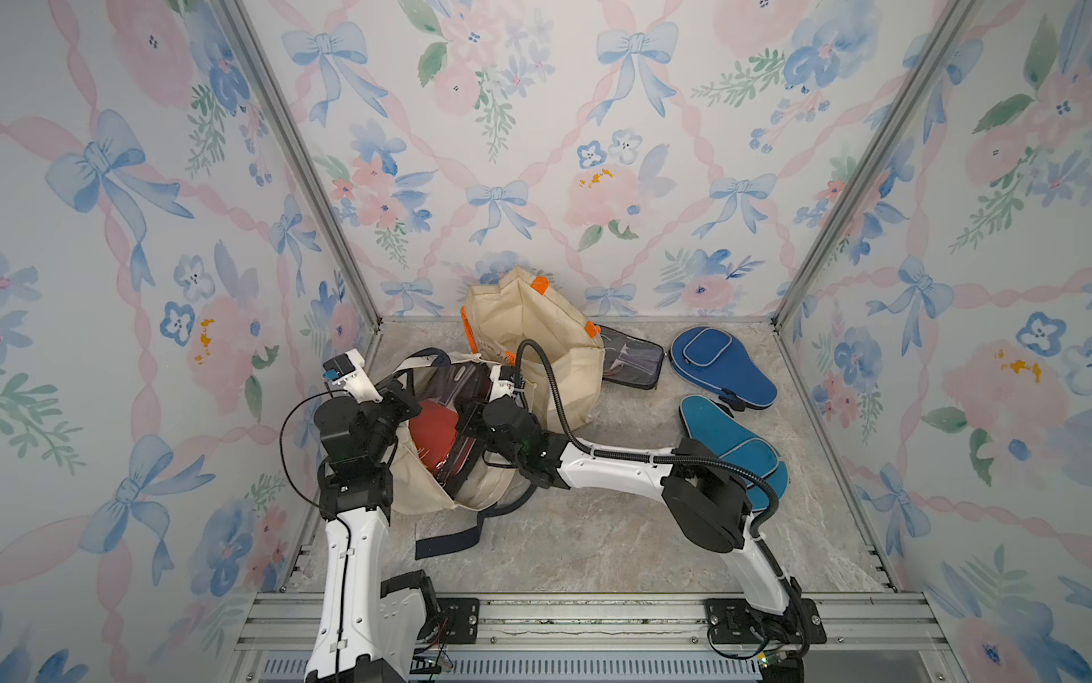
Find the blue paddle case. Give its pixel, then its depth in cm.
(714, 358), 108.3 cm
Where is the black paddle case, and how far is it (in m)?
(627, 360), 1.106 m
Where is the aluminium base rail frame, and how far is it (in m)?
(524, 637), 0.752 m
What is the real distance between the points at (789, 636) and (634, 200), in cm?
88.5
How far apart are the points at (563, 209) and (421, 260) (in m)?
0.40
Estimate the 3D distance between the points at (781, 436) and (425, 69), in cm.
107.6
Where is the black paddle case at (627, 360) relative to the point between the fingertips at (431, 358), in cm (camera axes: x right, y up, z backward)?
40.7, 0.0, -36.1
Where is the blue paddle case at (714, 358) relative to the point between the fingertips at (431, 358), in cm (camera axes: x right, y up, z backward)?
62.3, 0.5, -33.9
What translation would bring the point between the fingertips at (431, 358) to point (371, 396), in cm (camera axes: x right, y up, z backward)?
-6.7, -5.9, 9.3
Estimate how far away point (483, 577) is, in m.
0.81
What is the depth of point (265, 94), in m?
0.78
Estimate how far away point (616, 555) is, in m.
0.83
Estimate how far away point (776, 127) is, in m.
0.86
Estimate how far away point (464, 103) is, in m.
0.83
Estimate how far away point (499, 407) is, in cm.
67.0
